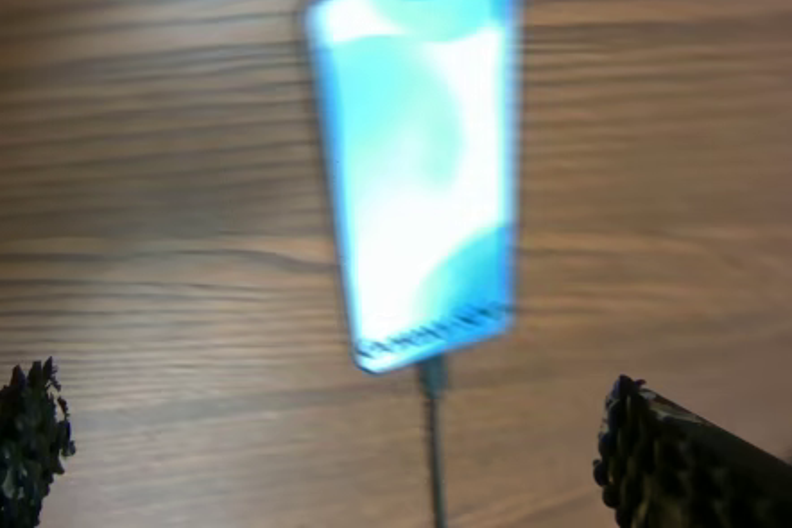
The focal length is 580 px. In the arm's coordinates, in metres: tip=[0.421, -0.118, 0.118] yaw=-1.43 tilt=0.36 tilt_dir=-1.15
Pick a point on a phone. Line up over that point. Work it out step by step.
Phone: pixel (411, 36)
Spot straight below the gripper: (212, 182)
Error right in the image: about 0.070 m
Error up in the image: about 0.050 m
Image right, in the arm's axes = (cos(yaw), sin(yaw)) = (cos(-1.43), sin(-1.43)) = (0.140, -0.990)
Image up, in the arm's axes = (-sin(yaw), cos(yaw)) = (0.990, 0.140)
Move = error right * image right + error up * image up = 0.070 * (0.140, -0.990) + 0.050 * (0.990, 0.140) = (0.059, -0.062) m
New position = tip + move = (0.421, -0.118) + (0.059, -0.062) = (0.480, -0.180) m
Distance to move = sqrt(0.059^2 + (-0.062)^2) = 0.086 m
Lined up already (within 0.02 m)? 0.086 >= 0.02, so no
